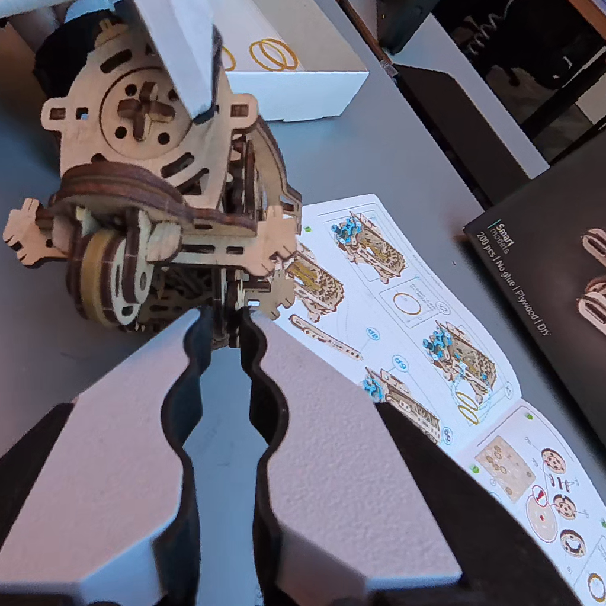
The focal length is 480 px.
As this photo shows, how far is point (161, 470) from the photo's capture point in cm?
7.5

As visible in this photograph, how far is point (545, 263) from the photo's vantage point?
0.318m

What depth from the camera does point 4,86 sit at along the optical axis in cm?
20.6

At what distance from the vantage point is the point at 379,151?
36.1 centimetres

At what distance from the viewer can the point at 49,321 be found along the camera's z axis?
0.527 feet

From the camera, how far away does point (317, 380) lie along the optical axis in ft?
0.332

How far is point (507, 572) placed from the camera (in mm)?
66

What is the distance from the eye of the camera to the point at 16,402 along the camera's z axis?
14.0cm

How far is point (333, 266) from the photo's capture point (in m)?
0.266
